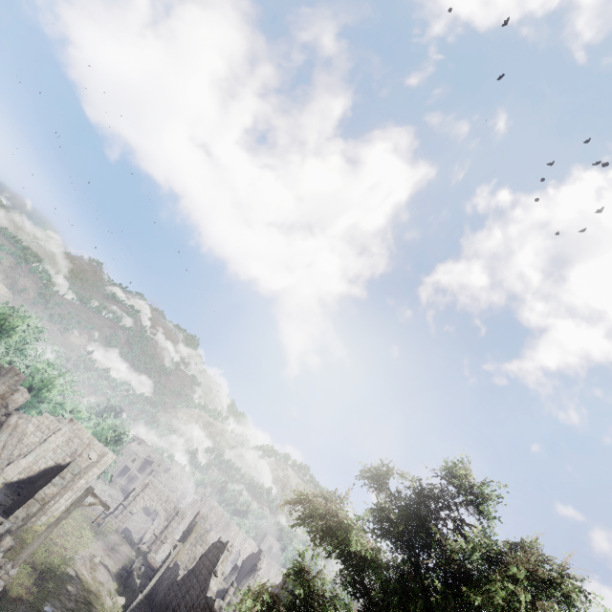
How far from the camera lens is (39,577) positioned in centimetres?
1708

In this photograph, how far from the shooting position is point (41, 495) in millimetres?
18250

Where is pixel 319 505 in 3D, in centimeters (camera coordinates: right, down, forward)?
(46, 663, 1017)

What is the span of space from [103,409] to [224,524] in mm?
38396

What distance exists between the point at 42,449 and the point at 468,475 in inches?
1380

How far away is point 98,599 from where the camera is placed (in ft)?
63.7

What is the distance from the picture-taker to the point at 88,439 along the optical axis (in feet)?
98.5

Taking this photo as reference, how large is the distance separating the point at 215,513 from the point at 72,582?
58.3 metres

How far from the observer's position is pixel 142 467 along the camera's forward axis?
7675cm

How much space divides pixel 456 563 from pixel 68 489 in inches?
1044

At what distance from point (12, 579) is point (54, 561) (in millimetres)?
4065

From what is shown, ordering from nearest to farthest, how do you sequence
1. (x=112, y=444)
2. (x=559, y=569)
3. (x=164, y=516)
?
(x=559, y=569) → (x=112, y=444) → (x=164, y=516)

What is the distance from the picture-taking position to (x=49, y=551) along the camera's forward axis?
67.2 feet

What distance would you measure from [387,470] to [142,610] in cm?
2613

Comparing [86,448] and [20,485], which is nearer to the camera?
[20,485]

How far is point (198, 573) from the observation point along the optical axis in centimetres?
2295

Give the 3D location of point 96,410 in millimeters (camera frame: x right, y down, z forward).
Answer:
(-48744, 24317, 71062)

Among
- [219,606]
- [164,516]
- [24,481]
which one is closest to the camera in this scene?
[219,606]

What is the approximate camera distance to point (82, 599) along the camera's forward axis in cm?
1834

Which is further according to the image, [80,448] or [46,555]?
[80,448]

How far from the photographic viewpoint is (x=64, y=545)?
2292 centimetres

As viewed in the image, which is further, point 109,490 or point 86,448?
point 109,490

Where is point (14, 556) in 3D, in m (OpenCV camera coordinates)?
(-16.12, 13.84, 16.94)
